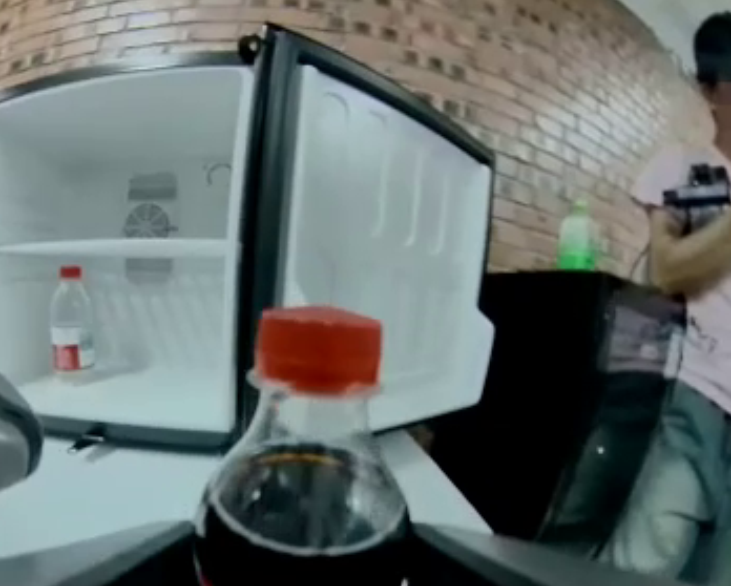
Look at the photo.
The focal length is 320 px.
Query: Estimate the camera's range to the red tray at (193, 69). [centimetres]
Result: I can't tell, because I don't see any red tray.
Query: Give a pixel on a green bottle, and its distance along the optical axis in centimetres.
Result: (576, 238), 73.8cm
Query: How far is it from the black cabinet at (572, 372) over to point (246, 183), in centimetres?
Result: Around 52.6cm, point to point.
